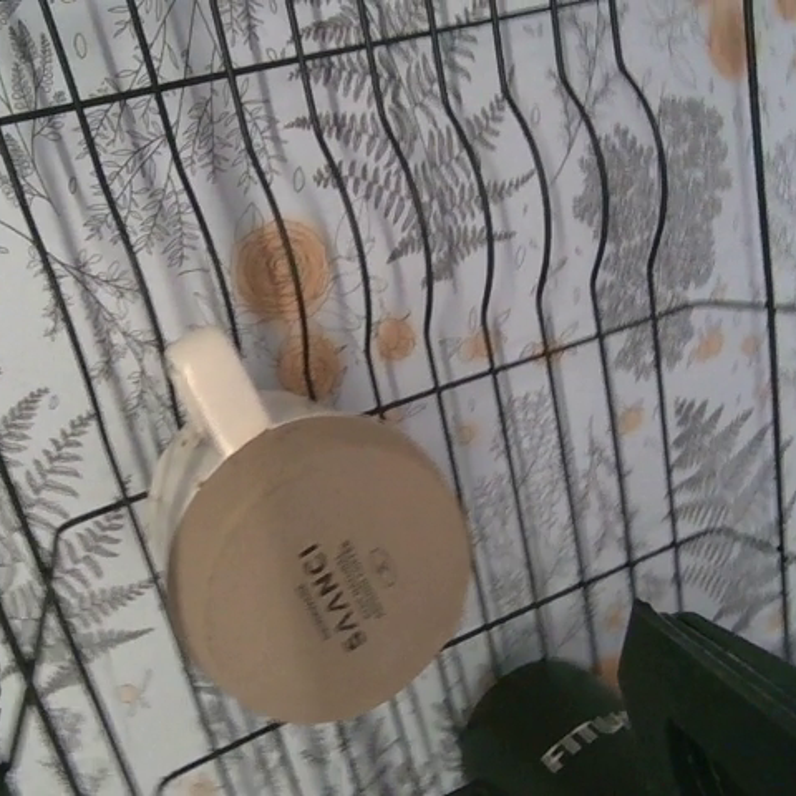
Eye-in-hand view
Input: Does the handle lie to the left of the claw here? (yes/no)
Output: yes
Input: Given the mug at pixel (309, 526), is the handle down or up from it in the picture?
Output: up
